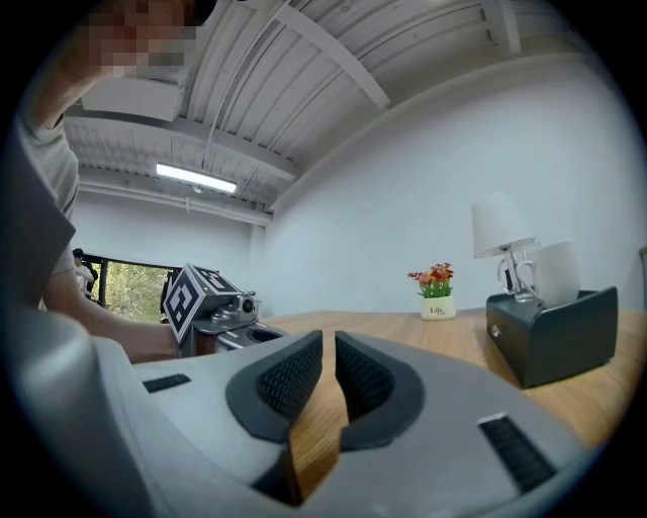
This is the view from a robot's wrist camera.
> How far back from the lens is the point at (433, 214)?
Looks like 37.4 in.
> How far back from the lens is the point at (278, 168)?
Looks like 82.9 in.
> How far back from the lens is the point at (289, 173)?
Looks like 88.1 in.
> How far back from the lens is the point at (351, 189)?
Looks like 60.8 in.
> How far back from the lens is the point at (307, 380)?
Looks like 3.1 in.
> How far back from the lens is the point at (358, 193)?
Looks like 58.0 in.
